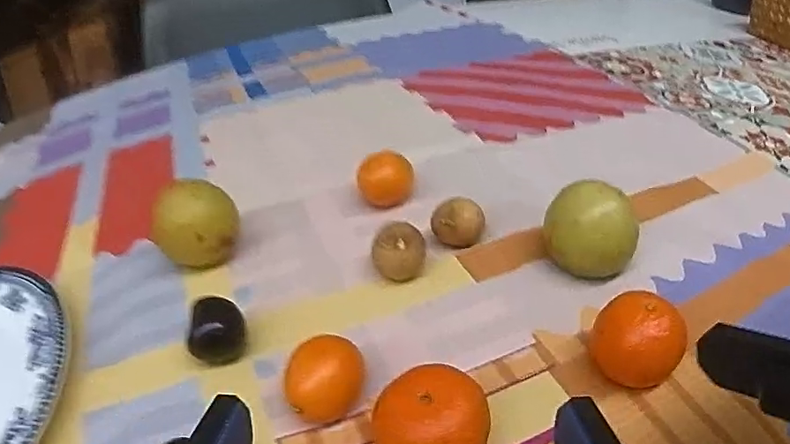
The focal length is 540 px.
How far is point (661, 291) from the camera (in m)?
0.249
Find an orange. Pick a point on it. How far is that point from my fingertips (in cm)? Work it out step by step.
Where the fingertips would meet: at (401, 406), depth ≈ 13.1 cm
Orange: at (431, 419), depth ≈ 16.9 cm
Ahead = object depth − fingertip depth = 16.9 − 13.1 = 3.8 cm
Right of the fingertips ≈ 0.9 cm
Down from the fingertips ≈ 1.5 cm
Straight-line distance = √(ahead² + right² + down²) = √(3.8² + 0.9² + 1.5²) = 4.2 cm
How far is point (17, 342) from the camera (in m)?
0.235
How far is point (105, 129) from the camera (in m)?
0.477
